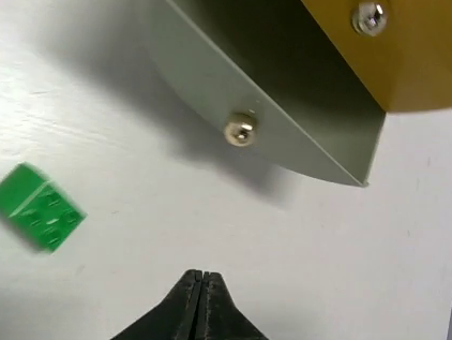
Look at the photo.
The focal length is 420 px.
Input: To reach the small knob at 241,127 starting at the green Lego brick at 27,197, which would be the wrong way to move in the image, left or right?
Output: Left
Input: Along the image's horizontal, which way should someone push the small knob at 241,127 to move it toward the green Lego brick at 27,197, right or left?
Output: Left
Input: If you index the photo as a matrix with rows counted from the top, does the green Lego brick at 27,197 sit in a later row than the small knob at 241,127?
Output: Yes
